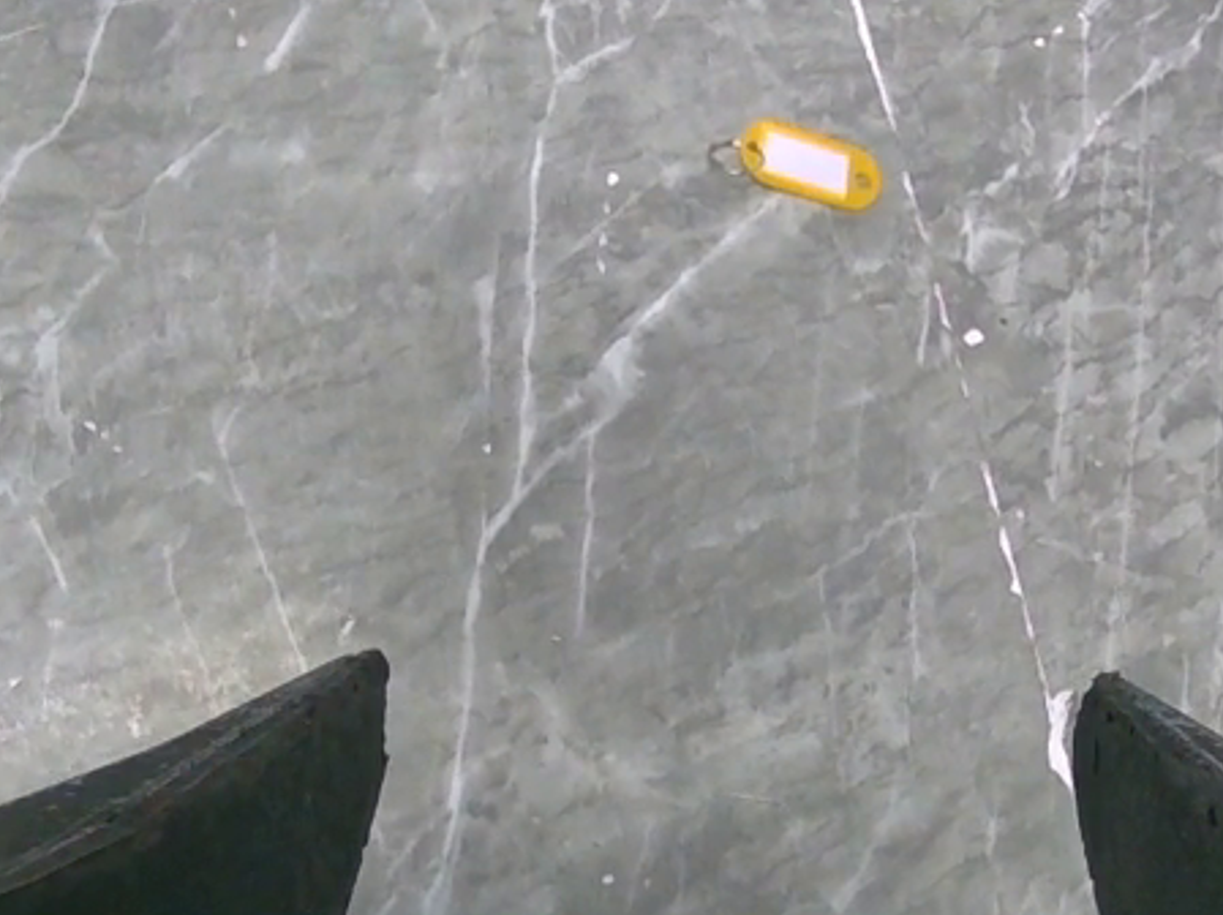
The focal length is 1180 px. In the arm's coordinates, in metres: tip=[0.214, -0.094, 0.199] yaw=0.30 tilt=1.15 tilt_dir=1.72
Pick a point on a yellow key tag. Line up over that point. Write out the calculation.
Yellow key tag: at (791, 159)
Spot straight below the gripper: (531, 762)
Error right in the image ≈ 0.070 m
Error up in the image ≈ 0.194 m
Image right, in the arm's axes = (cos(yaw), sin(yaw)) = (cos(0.30), sin(0.30)) = (0.955, 0.296)
Image up, in the arm's axes = (-sin(yaw), cos(yaw)) = (-0.296, 0.955)
Move = error right × image right + error up × image up = 0.070 × (0.955, 0.296) + 0.194 × (-0.296, 0.955) = (0.009, 0.206) m
Goal = tip + move = (0.214, -0.094) + (0.009, 0.206) = (0.223, 0.112) m
Distance to move = √(0.009² + 0.206²) = 0.206 m
Already lined up (within 0.02 m)? 0.206 ≥ 0.02, so no
